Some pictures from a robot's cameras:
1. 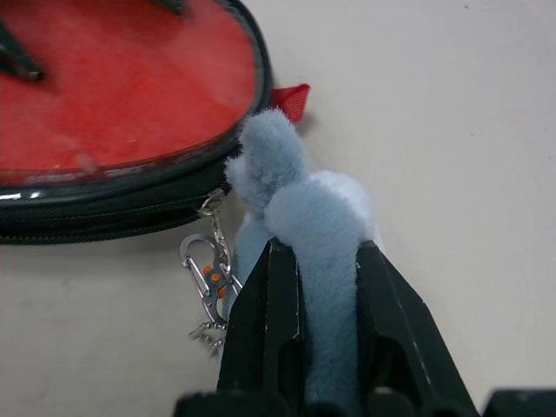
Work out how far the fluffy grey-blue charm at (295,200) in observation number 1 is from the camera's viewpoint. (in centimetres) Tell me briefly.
I'd estimate 8 cm.
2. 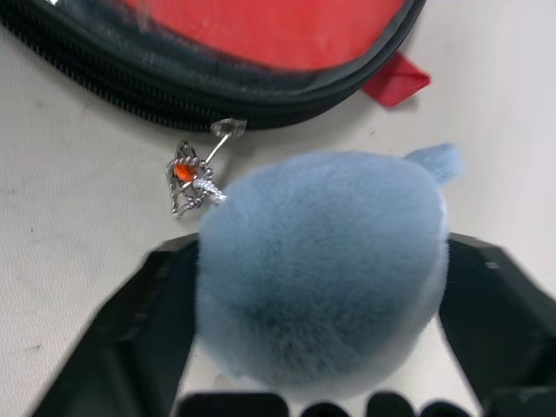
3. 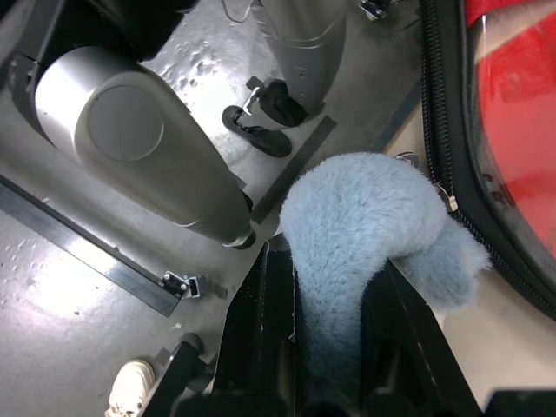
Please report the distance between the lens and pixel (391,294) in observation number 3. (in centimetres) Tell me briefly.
It's about 7 cm away.
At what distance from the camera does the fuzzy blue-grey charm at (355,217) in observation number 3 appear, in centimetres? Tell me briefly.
It's roughly 7 cm from the lens.
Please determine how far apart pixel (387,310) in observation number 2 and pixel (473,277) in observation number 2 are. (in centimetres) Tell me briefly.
About 2 cm apart.
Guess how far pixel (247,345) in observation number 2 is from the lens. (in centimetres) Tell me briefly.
About 8 cm.
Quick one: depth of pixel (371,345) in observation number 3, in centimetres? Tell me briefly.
It's 7 cm away.
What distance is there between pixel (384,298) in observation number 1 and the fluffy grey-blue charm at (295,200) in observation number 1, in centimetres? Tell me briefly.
Close to 3 cm.
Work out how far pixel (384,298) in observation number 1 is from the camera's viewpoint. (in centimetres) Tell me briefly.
Somewhere near 6 cm.
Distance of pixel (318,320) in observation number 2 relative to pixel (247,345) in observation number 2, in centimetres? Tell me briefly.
Best guess: 2 cm.
